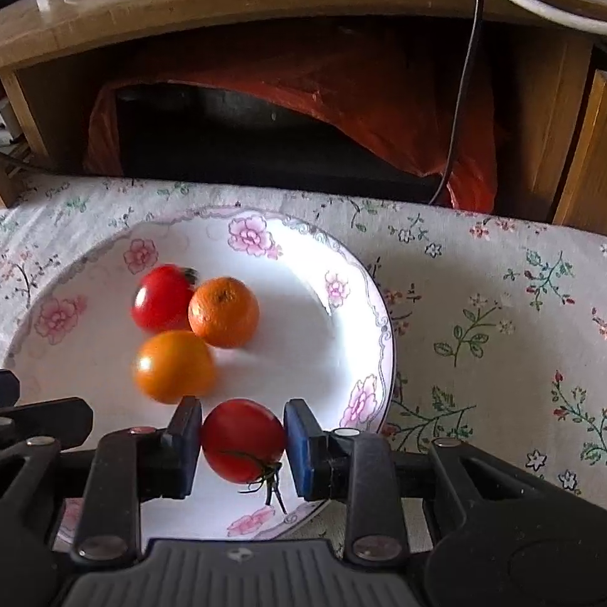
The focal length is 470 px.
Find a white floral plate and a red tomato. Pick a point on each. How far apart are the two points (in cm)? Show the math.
White floral plate: pixel (323, 345), depth ≈ 20.9 cm
Red tomato: pixel (243, 438), depth ≈ 12.7 cm
Gap across the image ≈ 4.2 cm
Depth gap = 20.9 - 12.7 = 8.2 cm
Distance = √(gap across the image² + depth gap²) = √(4.2² + 8.2²) = 9.2 cm
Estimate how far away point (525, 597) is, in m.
0.042
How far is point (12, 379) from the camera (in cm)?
18.1
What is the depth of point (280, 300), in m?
0.230
